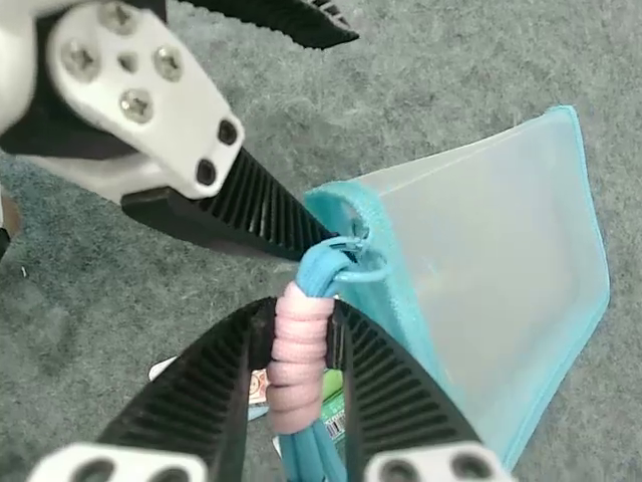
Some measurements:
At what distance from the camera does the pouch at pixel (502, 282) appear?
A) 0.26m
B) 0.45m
A)
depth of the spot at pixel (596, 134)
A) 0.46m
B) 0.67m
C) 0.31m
C)
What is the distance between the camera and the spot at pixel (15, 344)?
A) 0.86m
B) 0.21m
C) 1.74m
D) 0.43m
B)
